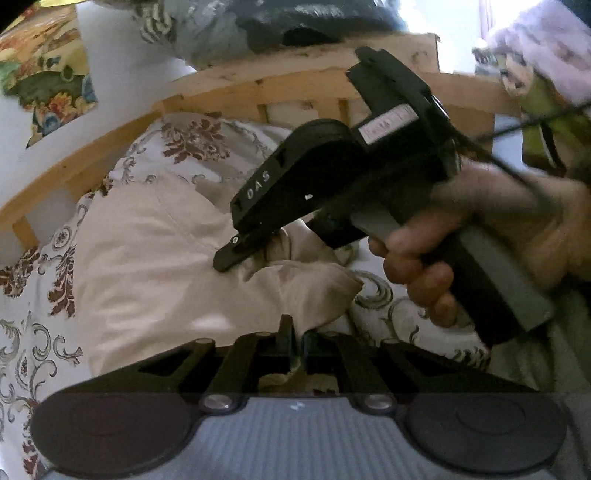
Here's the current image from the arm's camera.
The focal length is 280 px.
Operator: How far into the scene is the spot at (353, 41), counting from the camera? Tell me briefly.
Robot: Roughly 35.1 centimetres from the viewpoint.
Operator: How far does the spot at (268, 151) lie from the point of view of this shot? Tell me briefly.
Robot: Around 51.0 centimetres.
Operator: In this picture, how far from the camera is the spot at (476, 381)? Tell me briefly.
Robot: Approximately 6.0 centimetres.
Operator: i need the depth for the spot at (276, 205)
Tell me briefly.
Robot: 14.7 centimetres, roughly.
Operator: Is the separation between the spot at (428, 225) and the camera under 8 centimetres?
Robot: No
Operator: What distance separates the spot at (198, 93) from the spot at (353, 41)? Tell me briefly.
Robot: Approximately 45.6 centimetres.
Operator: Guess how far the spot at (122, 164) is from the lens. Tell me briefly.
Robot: Maybe 52.3 centimetres.
